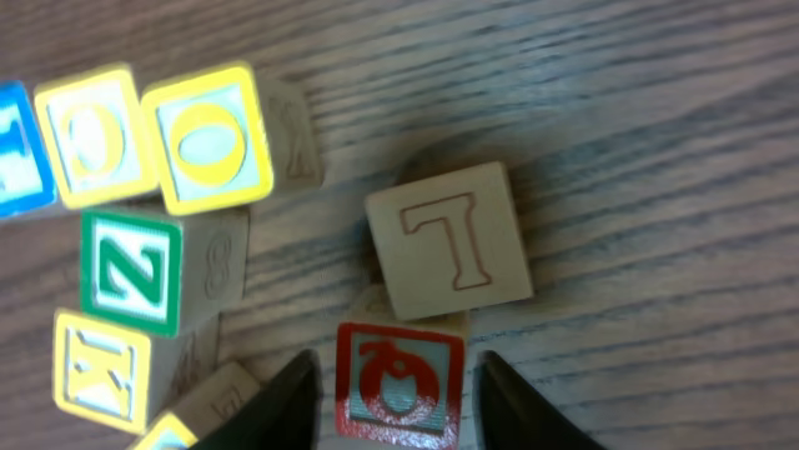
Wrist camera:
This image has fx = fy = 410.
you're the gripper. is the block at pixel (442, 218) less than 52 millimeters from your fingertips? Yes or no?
Yes
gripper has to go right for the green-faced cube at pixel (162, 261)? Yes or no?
No
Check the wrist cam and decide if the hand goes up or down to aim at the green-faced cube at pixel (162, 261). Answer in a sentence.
Move up in the image.
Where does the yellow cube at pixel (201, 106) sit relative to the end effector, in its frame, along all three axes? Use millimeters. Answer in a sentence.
It needs 44 millimeters left, 57 millimeters up and 22 millimeters forward.
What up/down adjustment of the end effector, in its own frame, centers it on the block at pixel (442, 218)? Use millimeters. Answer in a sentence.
The up/down offset of the block at pixel (442, 218) from the tool axis, in gripper coordinates, is 37 millimeters up.
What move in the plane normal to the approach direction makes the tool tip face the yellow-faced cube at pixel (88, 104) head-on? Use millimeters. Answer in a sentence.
Move 75 millimeters left and 57 millimeters up to align with the yellow-faced cube at pixel (88, 104).
